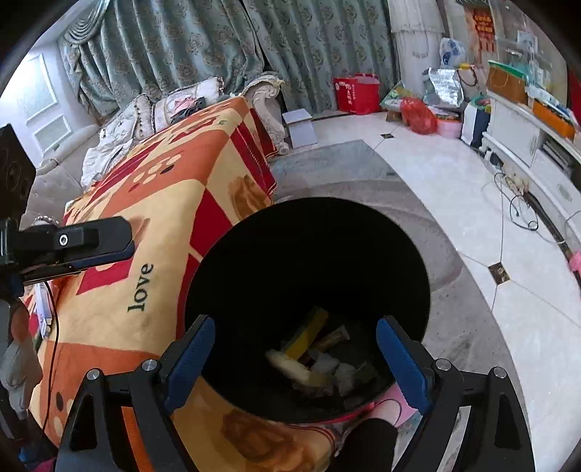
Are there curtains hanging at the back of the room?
Yes, patterned grey-green curtains hang at the back.
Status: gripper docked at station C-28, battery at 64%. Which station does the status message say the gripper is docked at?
Station C-28
Is the floor at column 454, row 174 more in the foreground than the round black bin at column 308, row 232? (yes/no)
no
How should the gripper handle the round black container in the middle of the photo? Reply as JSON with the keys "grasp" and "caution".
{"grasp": "pinch the rim from above", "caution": "keep it upright so the items inside do not spill"}
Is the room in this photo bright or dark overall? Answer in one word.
Bright
